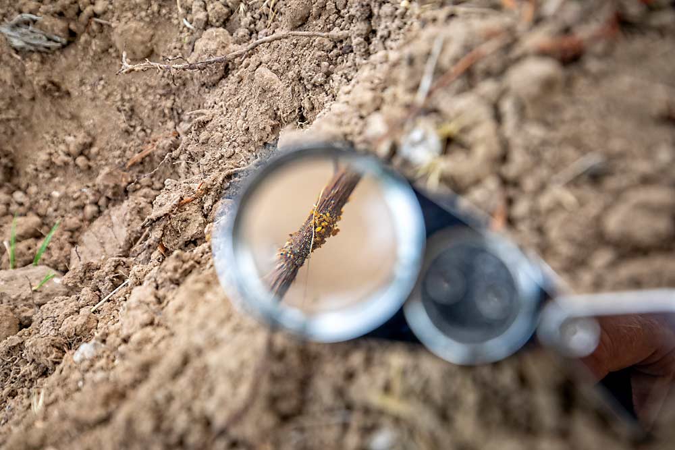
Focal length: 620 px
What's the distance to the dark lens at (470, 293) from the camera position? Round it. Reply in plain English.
Approximately 4 inches.
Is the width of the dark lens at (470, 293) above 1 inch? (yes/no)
no
